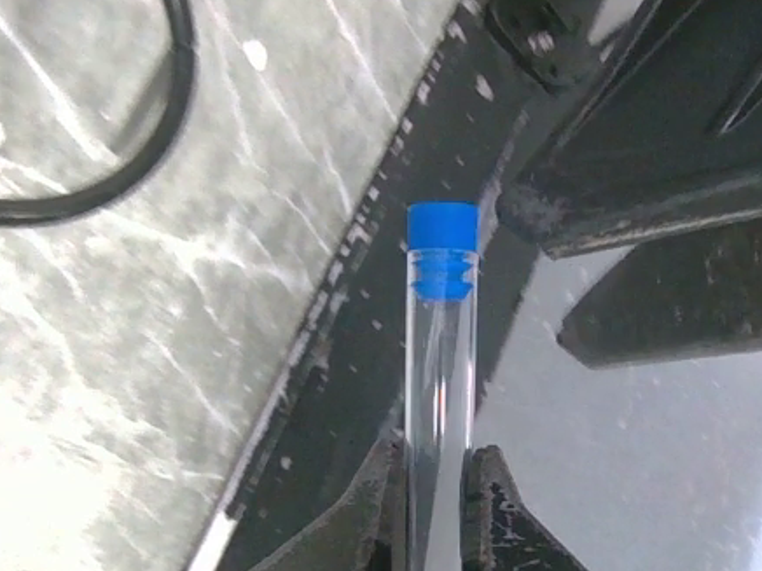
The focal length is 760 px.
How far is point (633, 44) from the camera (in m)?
0.120
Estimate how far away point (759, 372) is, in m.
0.646
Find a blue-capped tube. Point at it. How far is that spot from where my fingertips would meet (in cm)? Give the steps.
Where the fingertips would meet: at (447, 455), depth ≈ 14.9 cm
Blue-capped tube: at (441, 220), depth ≈ 13.2 cm
Ahead = object depth − fingertip depth = 13.2 − 14.9 = -1.7 cm
Right of the fingertips ≈ 0.0 cm
Down from the fingertips ≈ -4.3 cm
Total distance = √(ahead² + right² + down²) = √((-1.7)² + 0.0² + (-4.3)²) = 4.6 cm
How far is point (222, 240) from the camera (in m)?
0.308
